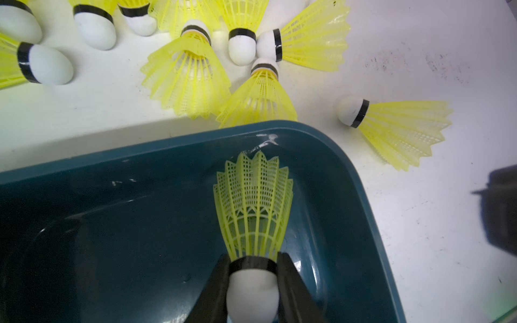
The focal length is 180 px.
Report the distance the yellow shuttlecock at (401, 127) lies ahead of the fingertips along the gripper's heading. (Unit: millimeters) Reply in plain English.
About 90 mm, forward only.

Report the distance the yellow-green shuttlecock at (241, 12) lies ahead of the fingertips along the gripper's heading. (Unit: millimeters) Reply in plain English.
About 134 mm, forward only.

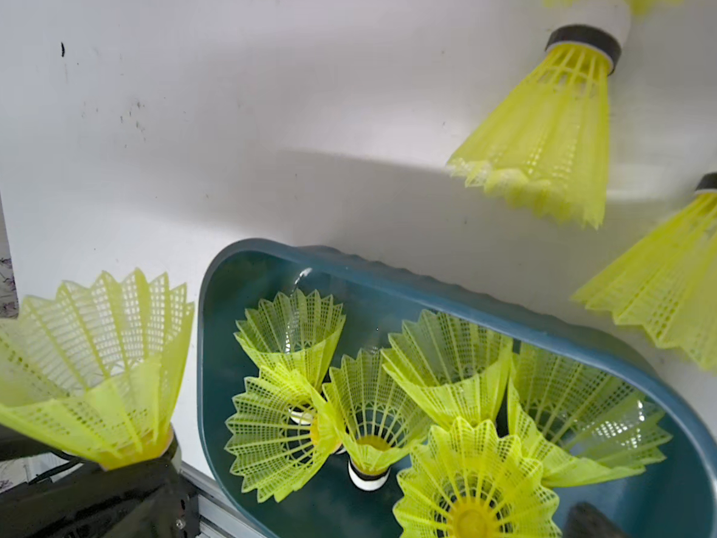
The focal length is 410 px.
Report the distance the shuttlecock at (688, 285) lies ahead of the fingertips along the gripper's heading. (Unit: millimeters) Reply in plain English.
About 58 mm, forward only.

